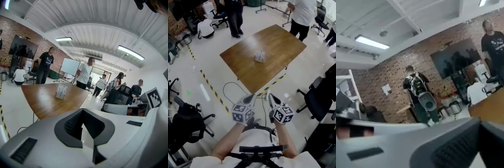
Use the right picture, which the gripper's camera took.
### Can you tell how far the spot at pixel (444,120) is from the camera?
About 2.97 metres

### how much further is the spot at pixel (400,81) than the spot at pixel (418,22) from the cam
About 0.75 metres

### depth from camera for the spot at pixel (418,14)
About 2.85 metres

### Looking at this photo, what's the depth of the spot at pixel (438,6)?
About 2.67 metres

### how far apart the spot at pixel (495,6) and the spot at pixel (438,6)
About 2.18 metres

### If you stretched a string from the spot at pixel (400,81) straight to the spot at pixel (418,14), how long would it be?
About 2.18 metres

